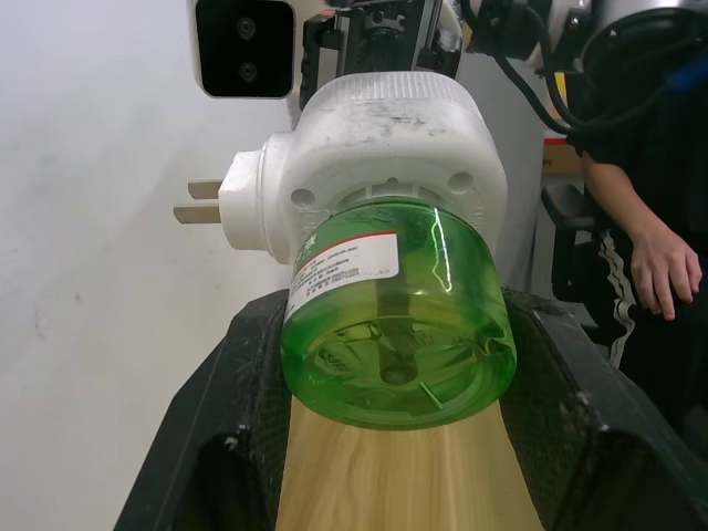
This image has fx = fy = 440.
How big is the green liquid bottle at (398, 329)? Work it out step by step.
Actual span ≈ 4.4 cm
Endpoints: (398, 198), (398, 428)
Apparent span = 428 - 198 = 230 px
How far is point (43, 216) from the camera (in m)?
0.230
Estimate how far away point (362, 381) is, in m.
0.078
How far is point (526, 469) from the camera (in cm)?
7.3
